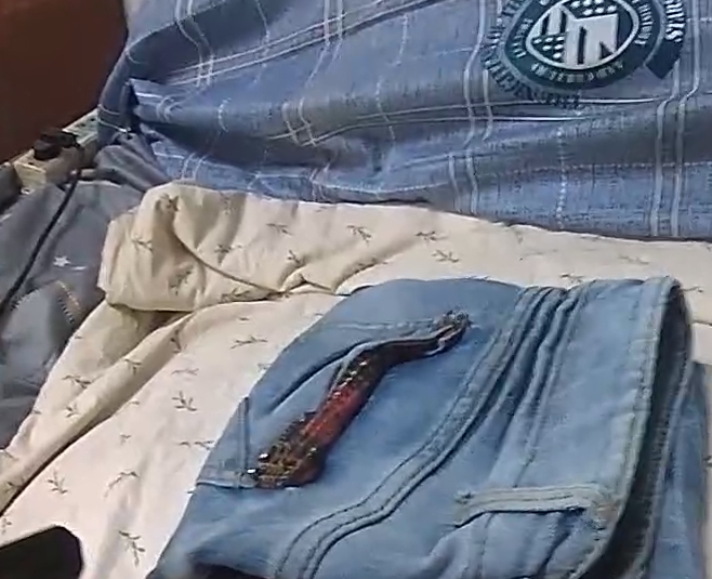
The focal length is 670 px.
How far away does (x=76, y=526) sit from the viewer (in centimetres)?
35.3

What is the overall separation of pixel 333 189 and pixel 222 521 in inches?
15.90

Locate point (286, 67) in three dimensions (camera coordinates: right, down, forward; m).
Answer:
(-0.078, -0.219, 0.628)

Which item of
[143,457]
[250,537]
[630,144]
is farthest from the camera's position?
[630,144]

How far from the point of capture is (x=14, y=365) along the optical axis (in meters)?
0.492

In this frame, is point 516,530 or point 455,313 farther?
point 455,313

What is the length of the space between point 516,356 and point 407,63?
1.169 feet

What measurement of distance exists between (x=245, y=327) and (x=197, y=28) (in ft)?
1.160

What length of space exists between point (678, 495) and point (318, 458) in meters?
0.136

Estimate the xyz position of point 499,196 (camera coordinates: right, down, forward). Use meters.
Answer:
(0.108, -0.075, 0.516)

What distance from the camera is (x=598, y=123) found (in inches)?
18.03

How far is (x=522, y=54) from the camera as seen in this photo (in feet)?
1.599

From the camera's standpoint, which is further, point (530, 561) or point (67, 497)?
point (67, 497)

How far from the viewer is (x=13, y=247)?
0.587 m

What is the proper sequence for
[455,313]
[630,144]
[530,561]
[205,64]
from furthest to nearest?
1. [205,64]
2. [630,144]
3. [455,313]
4. [530,561]

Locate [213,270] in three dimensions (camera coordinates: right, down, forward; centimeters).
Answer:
(-11.9, -2.1, 55.2)

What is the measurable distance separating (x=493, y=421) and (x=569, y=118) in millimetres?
316

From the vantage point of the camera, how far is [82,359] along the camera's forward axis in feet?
1.640

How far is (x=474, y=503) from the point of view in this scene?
0.199 m

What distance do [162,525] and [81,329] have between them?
0.247m

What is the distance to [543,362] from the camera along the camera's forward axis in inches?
10.19

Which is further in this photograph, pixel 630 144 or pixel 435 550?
pixel 630 144

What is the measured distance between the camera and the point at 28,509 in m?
0.386
